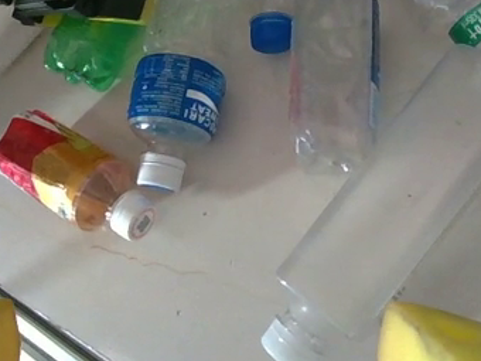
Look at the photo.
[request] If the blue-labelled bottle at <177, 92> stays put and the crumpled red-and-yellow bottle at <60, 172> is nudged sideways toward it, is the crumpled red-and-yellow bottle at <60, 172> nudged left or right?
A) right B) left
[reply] A) right
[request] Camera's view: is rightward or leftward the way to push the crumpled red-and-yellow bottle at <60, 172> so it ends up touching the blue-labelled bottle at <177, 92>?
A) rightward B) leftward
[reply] A) rightward
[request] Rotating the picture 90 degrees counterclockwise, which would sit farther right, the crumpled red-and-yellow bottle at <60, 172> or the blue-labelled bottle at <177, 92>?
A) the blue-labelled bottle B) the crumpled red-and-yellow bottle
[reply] B) the crumpled red-and-yellow bottle
